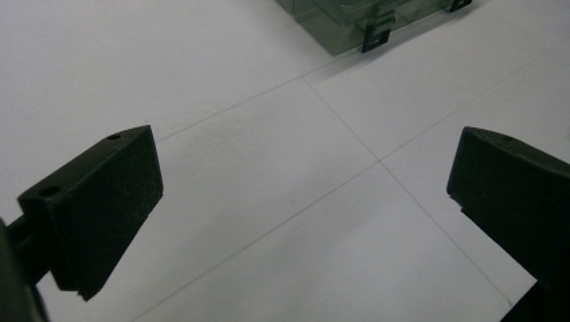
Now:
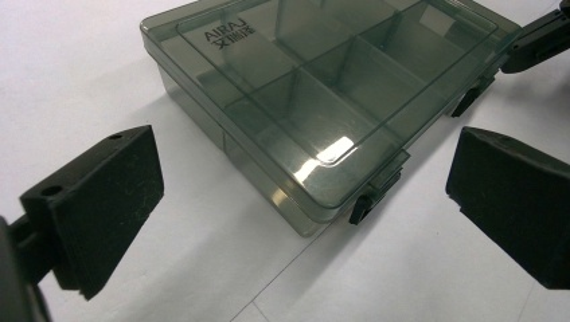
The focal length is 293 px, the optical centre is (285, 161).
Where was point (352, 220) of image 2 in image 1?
[363, 51]
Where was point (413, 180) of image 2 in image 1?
[411, 41]
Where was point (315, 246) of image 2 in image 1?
[339, 61]
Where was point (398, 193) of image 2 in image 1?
[399, 46]
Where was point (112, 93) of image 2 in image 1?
out of view
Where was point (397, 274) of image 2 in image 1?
[388, 79]
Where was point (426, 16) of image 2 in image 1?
out of view
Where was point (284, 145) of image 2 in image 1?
out of view
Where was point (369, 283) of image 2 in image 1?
[369, 80]
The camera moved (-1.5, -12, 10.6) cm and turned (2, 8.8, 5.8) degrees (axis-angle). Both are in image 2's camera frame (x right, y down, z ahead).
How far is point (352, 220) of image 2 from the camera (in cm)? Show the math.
Match in image 1: (363, 51)
Lens distortion: small
Corrected for the turn = (363, 51) rotated by (-2, -8.8, -5.8) degrees = (305, 60)
Shift in y = 60 - 220 = -160 px
Pixels from centre = 60 - 161 = -101 px
Depth = (focal length × move down - pixels from centre × move ahead) / shift = (293 × (-12) - (-101) × 10.6) / (-160) = (-3516 - (-1070.6)) / (-160) = -2445.4 / (-160) = 15.3 cm
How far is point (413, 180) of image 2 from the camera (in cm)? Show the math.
Match in image 1: (411, 41)
Lens distortion: small
Corrected for the turn = (411, 41) rotated by (-2, -8.8, -5.8) degrees = (348, 49)
Shift in y = 49 - 180 = -131 px
Pixels from centre = 49 - 161 = -112 px
Depth = (focal length × move down - pixels from centre × move ahead) / shift = (293 × (-12) - (-112) × 10.6) / (-131) = (-3516 - (-1187.2)) / (-131) = -2328.8 / (-131) = 17.8 cm
